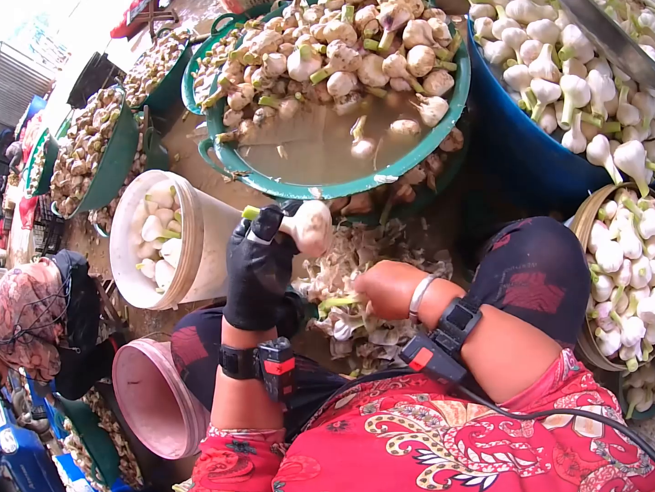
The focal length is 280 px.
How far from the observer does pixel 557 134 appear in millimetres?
331

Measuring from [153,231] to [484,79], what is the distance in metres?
0.797

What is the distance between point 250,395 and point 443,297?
0.234 meters

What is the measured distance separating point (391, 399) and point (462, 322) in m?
0.112

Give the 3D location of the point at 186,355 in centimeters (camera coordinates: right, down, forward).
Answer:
(-21.0, 16.3, 35.6)

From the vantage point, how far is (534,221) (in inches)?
10.93

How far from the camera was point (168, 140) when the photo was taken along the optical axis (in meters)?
1.058

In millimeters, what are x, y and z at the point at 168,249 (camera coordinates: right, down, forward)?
(-368, 12, 576)

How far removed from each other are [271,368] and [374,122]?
39.8 cm

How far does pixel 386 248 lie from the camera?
673mm

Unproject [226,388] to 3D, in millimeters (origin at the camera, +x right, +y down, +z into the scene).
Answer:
(-116, 160, 274)

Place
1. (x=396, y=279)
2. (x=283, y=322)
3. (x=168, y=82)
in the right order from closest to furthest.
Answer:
1. (x=396, y=279)
2. (x=283, y=322)
3. (x=168, y=82)

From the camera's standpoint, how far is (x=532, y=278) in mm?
242

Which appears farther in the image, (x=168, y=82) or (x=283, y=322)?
(x=168, y=82)

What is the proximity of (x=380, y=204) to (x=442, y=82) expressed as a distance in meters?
0.280

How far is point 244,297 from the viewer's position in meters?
0.278

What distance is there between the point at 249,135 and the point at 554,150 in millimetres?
570

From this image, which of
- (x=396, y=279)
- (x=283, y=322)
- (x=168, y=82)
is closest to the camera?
(x=396, y=279)

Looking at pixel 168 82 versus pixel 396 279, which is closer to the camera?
pixel 396 279

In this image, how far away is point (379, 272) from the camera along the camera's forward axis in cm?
32.5

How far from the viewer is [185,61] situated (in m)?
0.969

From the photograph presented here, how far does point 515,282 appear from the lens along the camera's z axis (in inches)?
10.26
